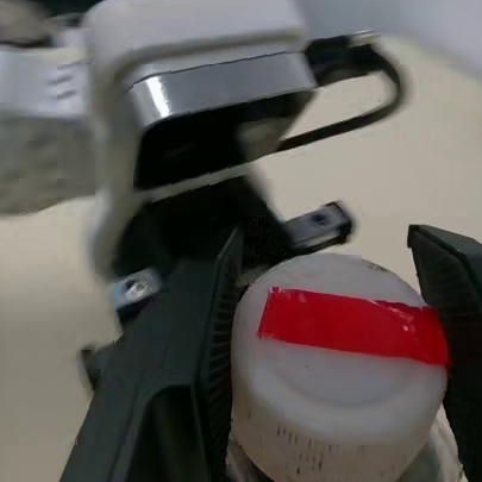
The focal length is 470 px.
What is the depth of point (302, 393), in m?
0.076
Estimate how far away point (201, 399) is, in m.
0.061
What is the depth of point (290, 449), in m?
0.076
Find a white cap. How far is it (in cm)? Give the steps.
Position in the image: (338, 357)
Edges: (232, 368), (448, 368)
Size in the image = 448 - 232 = 216 px
True size ≈ 3.6 cm
Distance from the camera = focal length * true size / size in the image = 470 * 3.6 / 216 = 7.8 cm
